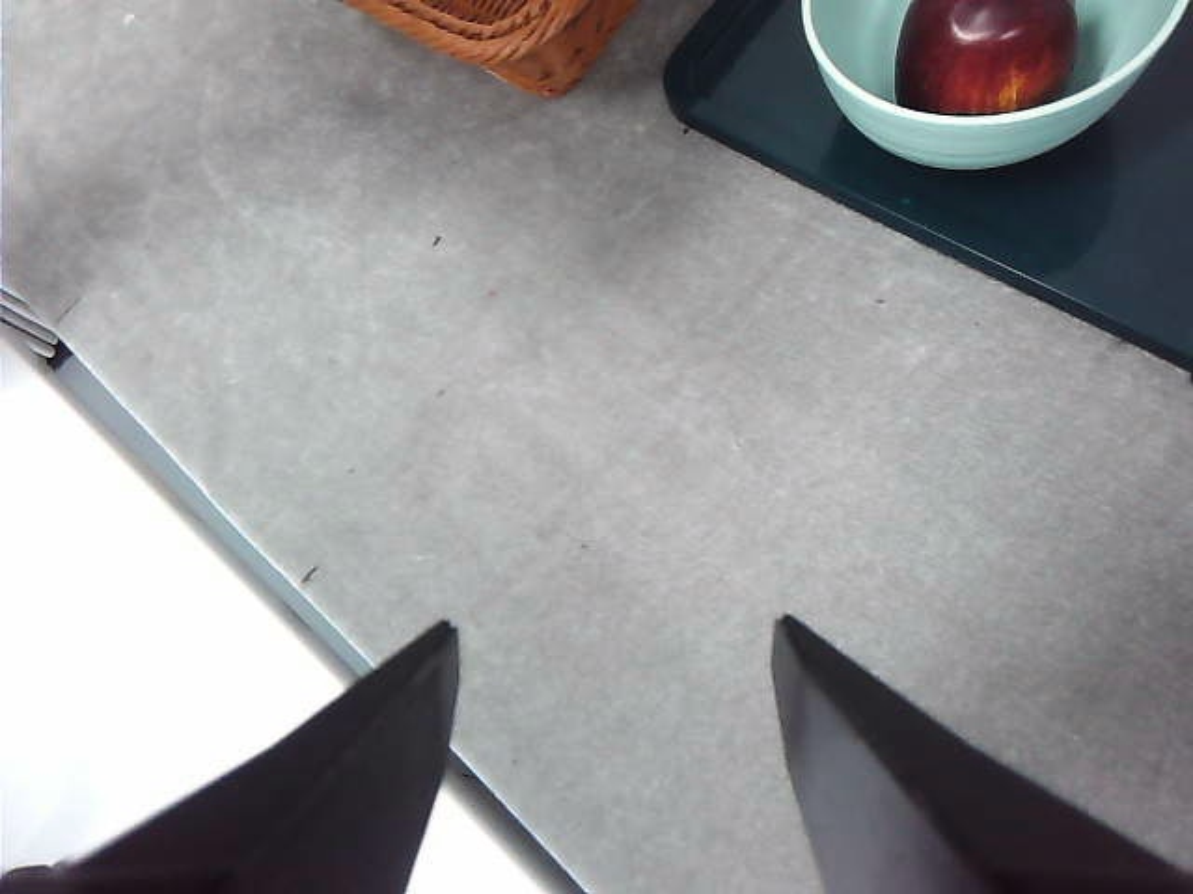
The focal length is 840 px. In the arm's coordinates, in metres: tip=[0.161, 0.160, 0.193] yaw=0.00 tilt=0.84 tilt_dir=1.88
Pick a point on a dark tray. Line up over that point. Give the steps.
Dark tray: at (1083, 224)
Going straight down, the gripper lands at: (783, 743)
Error right in the picture ~ 0.120 m
Error up in the picture ~ 0.172 m
Picture right, in the arm's axes = (cos(yaw), sin(yaw)) = (cos(0.00), sin(0.00)) = (1.000, 0.000)
Picture up, in the arm's axes = (-sin(yaw), cos(yaw)) = (0.000, 1.000)
Move = error right * picture right + error up * picture up = 0.120 * (1.000, 0.000) + 0.172 * (0.000, 1.000) = (0.120, 0.172) m
Target = tip + move = (0.161, 0.160) + (0.120, 0.172) = (0.281, 0.332) m
Distance to move = sqrt(0.120**2 + 0.172**2) = 0.210 m
Already lined up (within 0.02 m)? 0.210 >= 0.02, so no
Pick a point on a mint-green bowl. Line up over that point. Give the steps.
Mint-green bowl: at (850, 32)
Going straight down, the gripper lands at: (783, 743)
Error right in the picture ~ 0.051 m
Error up in the picture ~ 0.248 m
Picture right, in the arm's axes = (cos(yaw), sin(yaw)) = (cos(0.00), sin(0.00)) = (1.000, 0.000)
Picture up, in the arm's axes = (-sin(yaw), cos(yaw)) = (0.000, 1.000)
Move = error right * picture right + error up * picture up = 0.051 * (1.000, 0.000) + 0.248 * (0.000, 1.000) = (0.051, 0.248) m
Target = tip + move = (0.161, 0.160) + (0.051, 0.248) = (0.212, 0.408) m
Distance to move = sqrt(0.051**2 + 0.248**2) = 0.253 m
Already lined up (within 0.02 m)? 0.253 >= 0.02, so no
